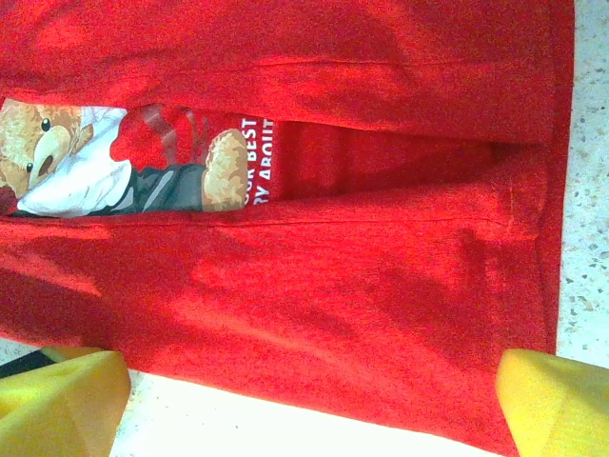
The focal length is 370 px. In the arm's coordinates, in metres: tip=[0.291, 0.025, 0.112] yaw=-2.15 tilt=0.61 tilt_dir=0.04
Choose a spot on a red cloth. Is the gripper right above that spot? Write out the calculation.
Red cloth: pixel (368, 299)
Going straight down, the gripper lands at: (381, 309)
Gap right in the image ≈ -0.006 m
Gap up in the image ≈ 0.003 m
Image right, in the arm's axes = (cos(yaw), sin(yaw)) = (cos(-2.15), sin(-2.15)) = (-0.547, -0.837)
Image up, in the arm's axes = (-sin(yaw), cos(yaw)) = (0.837, -0.547)
Move = gap right * image right + gap up * image up = -0.006 * (-0.547, -0.837) + 0.003 * (0.837, -0.547) = (0.006, 0.003) m
Target = tip + move = (0.291, 0.025) + (0.006, 0.003) = (0.297, 0.028) m
Distance to move = sqrt(0.006^2 + 0.003^2) = 0.007 m
Lined up (within 0.02 m)? 0.007 < 0.02, so yes
